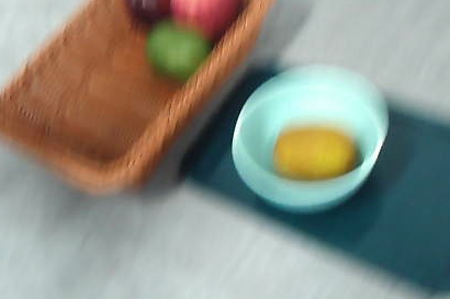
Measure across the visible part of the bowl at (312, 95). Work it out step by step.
Physical size: about 12.1 cm
Opposite edges: (241, 113), (375, 161)
Size in pixels = sqrt((375 - 241)^2 + (161 - 113)^2) = 142 px
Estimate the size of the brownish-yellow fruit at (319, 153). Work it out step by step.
Physical size: about 6.9 cm
Opposite edges: (273, 153), (357, 153)
Size in pixels = 357 - 273 = 84 px
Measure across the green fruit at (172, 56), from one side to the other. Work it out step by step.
Physical size: about 4.7 cm
Opposite edges: (164, 73), (186, 29)
Size in pixels = sqrt((186 - 164)^2 + (73 - 29)^2) = 49 px
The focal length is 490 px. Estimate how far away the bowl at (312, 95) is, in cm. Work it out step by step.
Depth = focal length * physical size / size in pixels = 490 * 12.1 / 142 = 41.8 cm
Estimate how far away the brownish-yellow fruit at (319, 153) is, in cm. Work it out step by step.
Depth = focal length * physical size / size in pixels = 490 * 6.9 / 84 = 40.2 cm
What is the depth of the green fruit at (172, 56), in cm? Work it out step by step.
Depth = focal length * physical size / size in pixels = 490 * 4.7 / 49 = 47.0 cm
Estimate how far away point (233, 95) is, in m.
0.509
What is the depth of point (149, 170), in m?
0.473
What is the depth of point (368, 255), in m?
0.396
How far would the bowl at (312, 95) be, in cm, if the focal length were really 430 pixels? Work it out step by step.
Depth = focal length * physical size / size in pixels = 430 * 12.1 / 142 = 36.6 cm
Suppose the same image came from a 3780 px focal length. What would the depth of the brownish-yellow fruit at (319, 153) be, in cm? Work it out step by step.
Depth = focal length * physical size / size in pixels = 3780 * 6.9 / 84 = 310.5 cm
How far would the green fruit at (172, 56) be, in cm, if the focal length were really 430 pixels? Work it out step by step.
Depth = focal length * physical size / size in pixels = 430 * 4.7 / 49 = 41.2 cm
